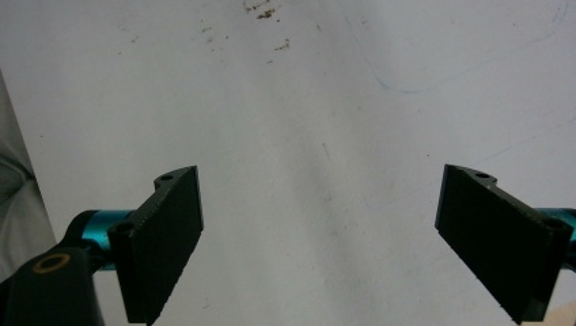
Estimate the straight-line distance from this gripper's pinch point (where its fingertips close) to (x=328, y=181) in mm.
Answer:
131

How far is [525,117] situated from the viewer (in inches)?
9.39

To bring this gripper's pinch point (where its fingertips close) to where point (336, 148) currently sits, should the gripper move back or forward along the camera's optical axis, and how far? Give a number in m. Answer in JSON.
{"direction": "forward", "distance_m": 0.131}

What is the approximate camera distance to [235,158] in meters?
0.246

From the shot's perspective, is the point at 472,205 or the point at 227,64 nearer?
the point at 472,205

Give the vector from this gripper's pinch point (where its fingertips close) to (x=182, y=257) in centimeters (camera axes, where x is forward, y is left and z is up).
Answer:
(-2.6, 3.9, -2.1)

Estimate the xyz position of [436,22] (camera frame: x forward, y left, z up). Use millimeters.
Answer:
(249, -127, 119)

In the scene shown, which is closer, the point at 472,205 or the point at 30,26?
the point at 472,205

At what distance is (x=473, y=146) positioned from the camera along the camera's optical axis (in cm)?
23.8

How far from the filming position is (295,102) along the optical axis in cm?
24.8

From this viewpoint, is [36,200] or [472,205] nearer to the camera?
[472,205]

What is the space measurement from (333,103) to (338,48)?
0.161 ft

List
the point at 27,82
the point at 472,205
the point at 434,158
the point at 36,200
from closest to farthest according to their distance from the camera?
1. the point at 472,205
2. the point at 434,158
3. the point at 27,82
4. the point at 36,200

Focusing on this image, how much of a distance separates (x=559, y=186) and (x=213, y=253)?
280mm

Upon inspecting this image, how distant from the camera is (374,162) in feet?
0.790

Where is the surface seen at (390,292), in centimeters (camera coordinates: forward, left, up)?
(23.0, -8.1, -10.2)

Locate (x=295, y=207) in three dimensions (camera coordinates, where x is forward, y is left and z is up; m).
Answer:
(0.240, -0.006, -0.036)

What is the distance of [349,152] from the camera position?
24.2 centimetres

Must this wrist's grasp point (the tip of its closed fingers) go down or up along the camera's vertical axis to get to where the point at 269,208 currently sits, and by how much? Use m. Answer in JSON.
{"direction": "down", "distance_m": 0.031}

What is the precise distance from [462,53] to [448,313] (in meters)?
0.210

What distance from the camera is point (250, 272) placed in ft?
0.777

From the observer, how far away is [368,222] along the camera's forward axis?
23.6 centimetres

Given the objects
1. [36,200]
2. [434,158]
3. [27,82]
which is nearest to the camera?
[434,158]

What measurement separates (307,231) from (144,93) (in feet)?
0.600

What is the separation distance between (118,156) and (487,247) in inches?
10.37

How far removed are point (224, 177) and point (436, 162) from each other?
0.173 meters

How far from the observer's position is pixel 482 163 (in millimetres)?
237
